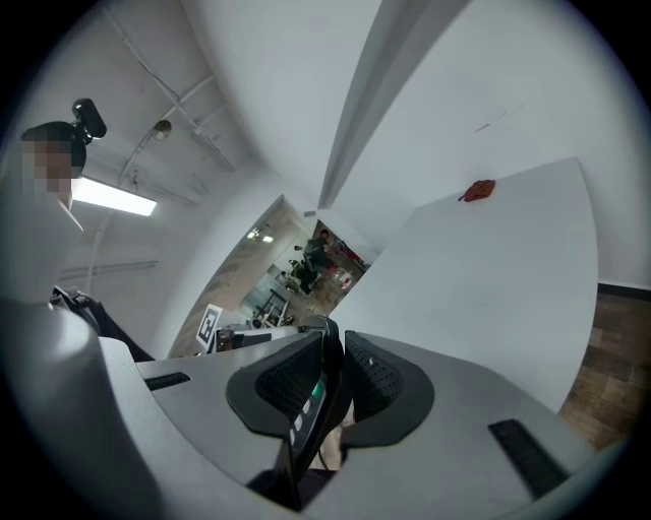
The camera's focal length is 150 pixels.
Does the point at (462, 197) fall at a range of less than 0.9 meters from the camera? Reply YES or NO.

YES

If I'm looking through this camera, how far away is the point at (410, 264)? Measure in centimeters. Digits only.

61.6

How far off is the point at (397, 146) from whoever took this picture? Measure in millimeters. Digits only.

667

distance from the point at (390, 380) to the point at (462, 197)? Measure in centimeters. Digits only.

85.0

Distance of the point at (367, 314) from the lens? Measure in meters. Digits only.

0.611

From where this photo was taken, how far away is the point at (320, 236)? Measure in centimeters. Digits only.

326.6

